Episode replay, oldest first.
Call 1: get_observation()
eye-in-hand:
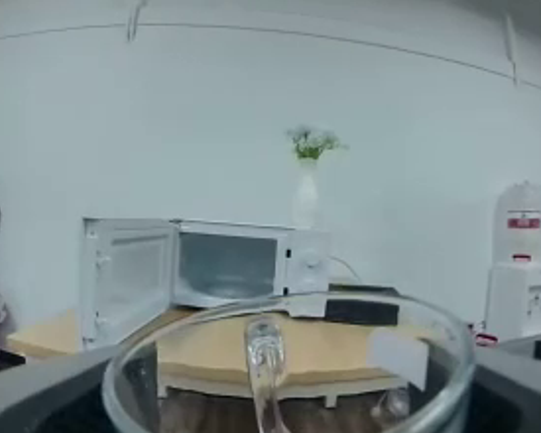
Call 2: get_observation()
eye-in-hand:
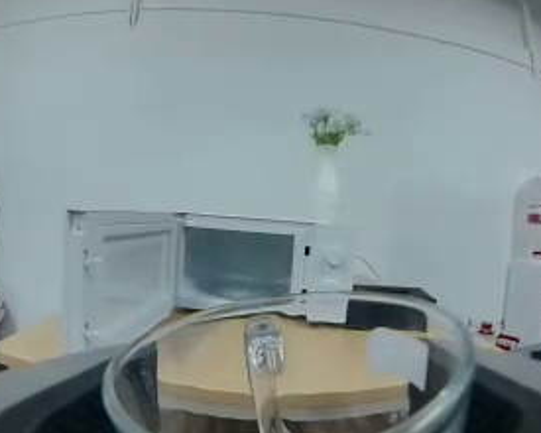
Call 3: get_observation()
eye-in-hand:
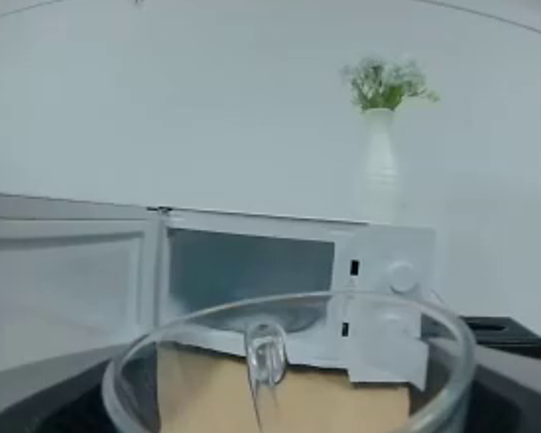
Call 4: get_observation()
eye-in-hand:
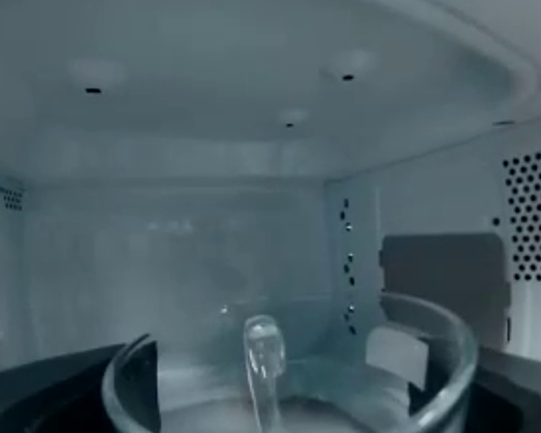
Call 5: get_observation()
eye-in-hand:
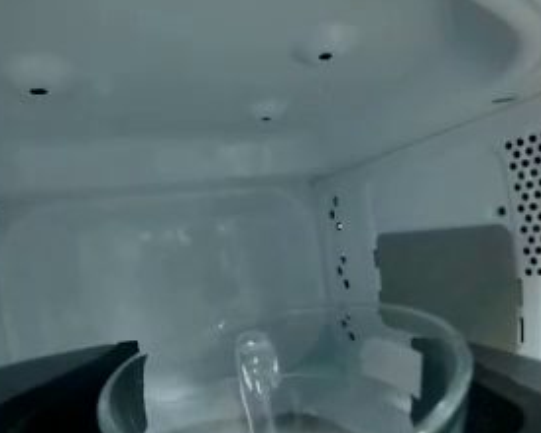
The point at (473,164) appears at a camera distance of 0.13 m.
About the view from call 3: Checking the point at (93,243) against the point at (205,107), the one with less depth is the point at (93,243).
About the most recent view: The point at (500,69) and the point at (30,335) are 0.32 m apart.
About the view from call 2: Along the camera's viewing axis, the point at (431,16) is 1.50 m out.
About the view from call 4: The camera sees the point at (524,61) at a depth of 0.07 m.
